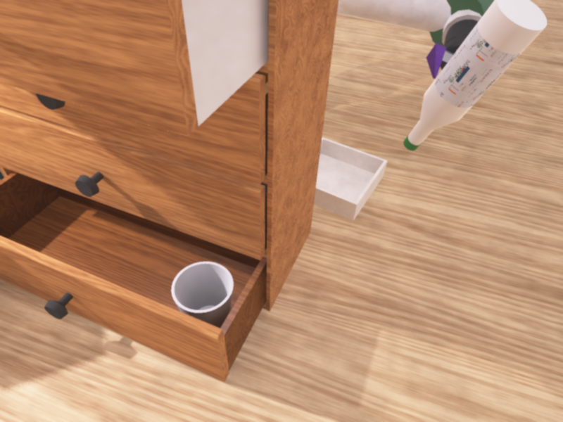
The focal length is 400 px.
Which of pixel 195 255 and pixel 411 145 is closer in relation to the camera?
pixel 195 255

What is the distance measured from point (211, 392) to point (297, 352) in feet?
0.38

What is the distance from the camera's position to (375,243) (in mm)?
659

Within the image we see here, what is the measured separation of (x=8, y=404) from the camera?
465 millimetres

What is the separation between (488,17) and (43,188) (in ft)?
2.38

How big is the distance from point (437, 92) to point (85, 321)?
2.088 feet

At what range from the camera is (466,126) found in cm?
92.1

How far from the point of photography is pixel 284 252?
537 mm

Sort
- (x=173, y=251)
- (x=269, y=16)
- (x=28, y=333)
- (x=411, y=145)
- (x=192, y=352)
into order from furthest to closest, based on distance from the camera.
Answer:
(x=411, y=145) > (x=173, y=251) > (x=28, y=333) > (x=192, y=352) > (x=269, y=16)

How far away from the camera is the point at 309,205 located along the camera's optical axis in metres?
0.60

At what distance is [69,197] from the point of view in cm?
69.3

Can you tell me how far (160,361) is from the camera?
50.7 cm

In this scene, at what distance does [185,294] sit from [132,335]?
0.08 metres

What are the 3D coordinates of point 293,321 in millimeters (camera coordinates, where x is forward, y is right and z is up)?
(552, 16, -152)

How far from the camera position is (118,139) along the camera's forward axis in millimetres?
429

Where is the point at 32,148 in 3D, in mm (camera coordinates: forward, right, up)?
(511, -317, 79)

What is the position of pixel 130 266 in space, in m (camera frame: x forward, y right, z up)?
(0.599, -0.225, -0.083)

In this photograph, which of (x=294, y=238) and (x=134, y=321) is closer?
(x=134, y=321)

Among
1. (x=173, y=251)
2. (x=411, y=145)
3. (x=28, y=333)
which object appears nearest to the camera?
(x=28, y=333)

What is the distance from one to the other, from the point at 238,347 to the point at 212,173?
0.757 ft

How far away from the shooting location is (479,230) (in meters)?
0.69

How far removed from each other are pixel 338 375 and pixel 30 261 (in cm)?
39.8

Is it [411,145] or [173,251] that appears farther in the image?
[411,145]
